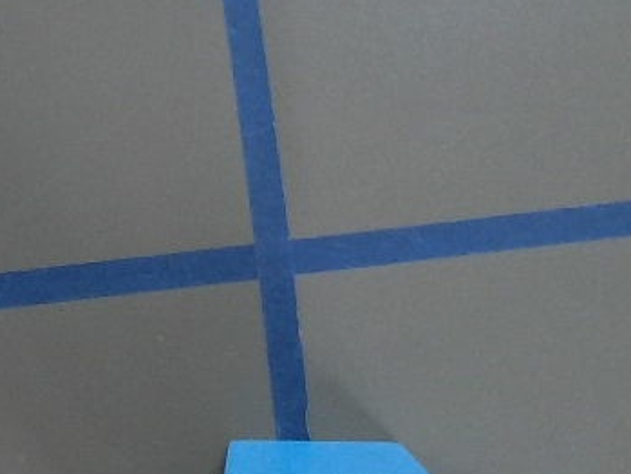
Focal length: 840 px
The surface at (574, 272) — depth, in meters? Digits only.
0.241
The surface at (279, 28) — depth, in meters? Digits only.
0.239
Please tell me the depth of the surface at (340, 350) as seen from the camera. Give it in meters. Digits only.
0.236
